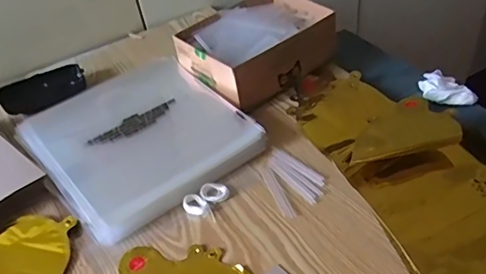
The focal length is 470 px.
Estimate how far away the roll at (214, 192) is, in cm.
51.2
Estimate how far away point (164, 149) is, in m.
0.552
